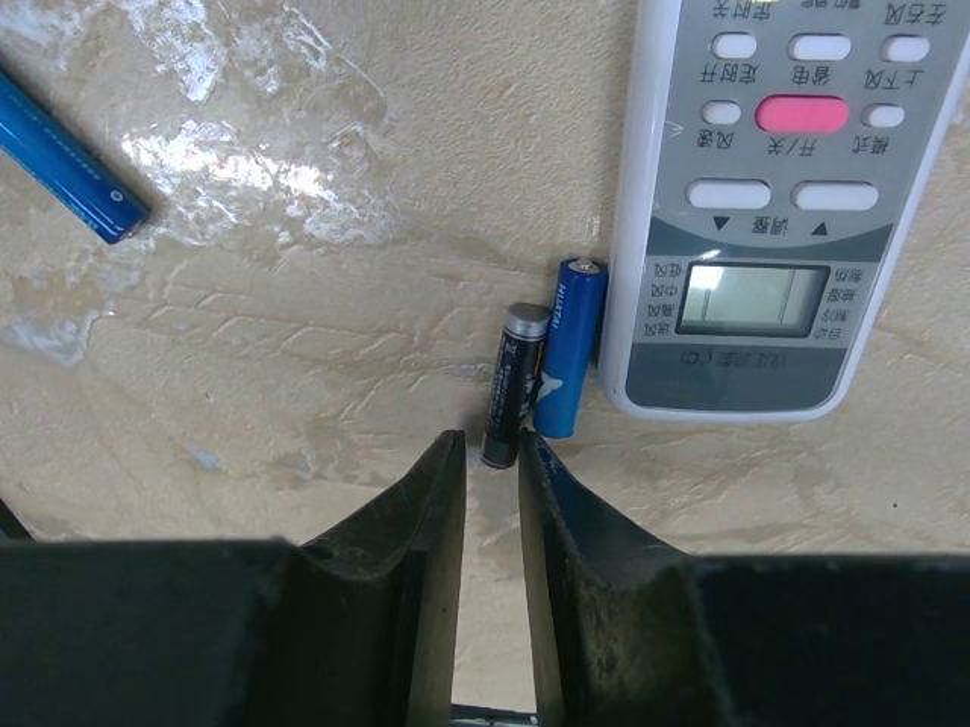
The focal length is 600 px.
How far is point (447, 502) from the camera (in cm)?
9.9
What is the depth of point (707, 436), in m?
0.154
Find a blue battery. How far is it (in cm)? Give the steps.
Position in the image: (35, 140)
Edges: (39, 181), (76, 141)
Size in pixels = sqrt((76 - 39)^2 + (181 - 141)^2) = 54 px
Physical size ≈ 1.0 cm
Depth = focal length * physical size / size in pixels = 600 * 1.0 / 54 = 11.1 cm
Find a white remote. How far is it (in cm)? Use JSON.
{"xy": [785, 120], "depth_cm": 9.8}
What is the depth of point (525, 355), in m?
0.133
